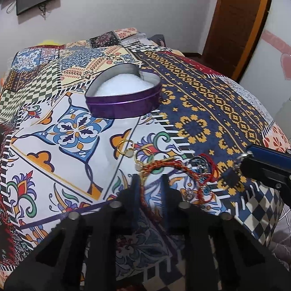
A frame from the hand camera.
<question>So is the patchwork quilt @ (206, 107) further from the camera than 400 millimeters, would you say? Answer yes or no.</question>
<answer>No</answer>
<question>Camera-to-purple heart-shaped tin @ (123, 98) range?</question>
<answer>148 millimeters</answer>
<question>What depth would a depth sensor at the camera report for the spot at pixel (77, 52)?</question>
<answer>274 millimeters</answer>
<question>Let me know the depth of the spot at pixel (174, 169).</question>
<answer>131 millimeters</answer>
